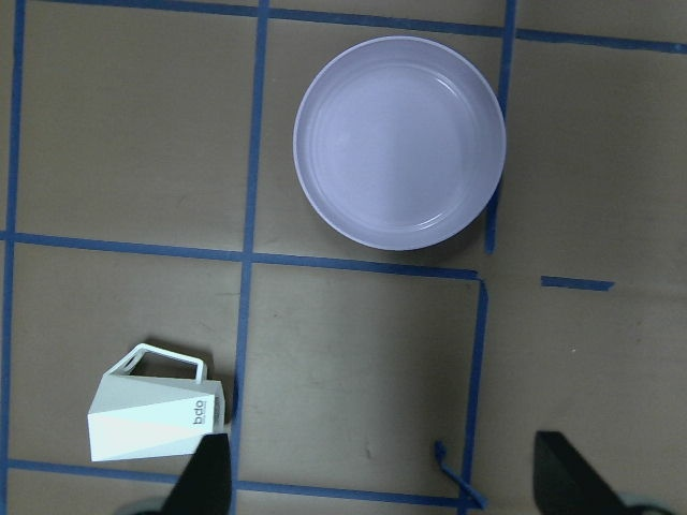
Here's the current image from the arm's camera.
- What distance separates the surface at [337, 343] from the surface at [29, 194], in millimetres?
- 344 mm
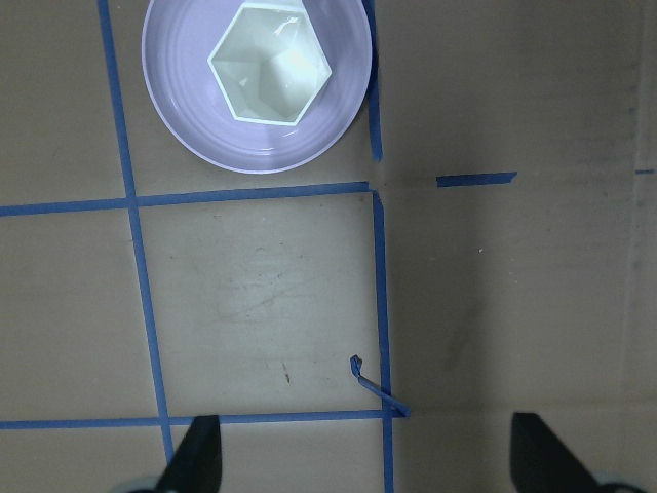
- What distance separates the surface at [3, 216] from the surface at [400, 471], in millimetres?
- 493 mm
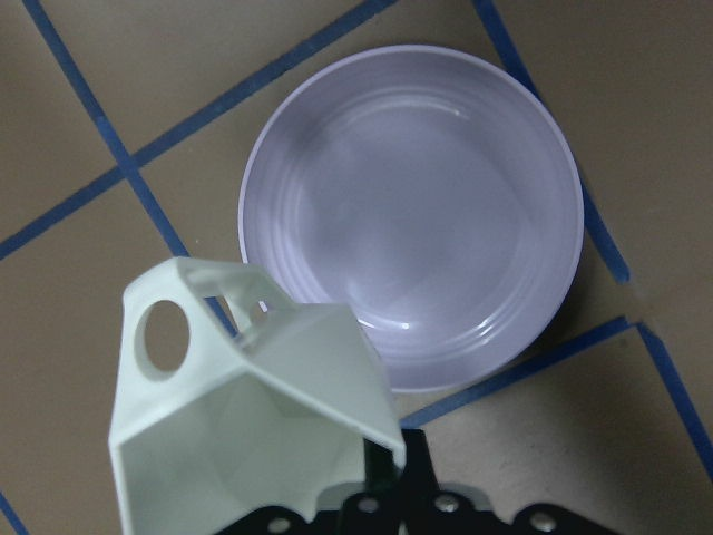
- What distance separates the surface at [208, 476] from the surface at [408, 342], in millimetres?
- 178 mm
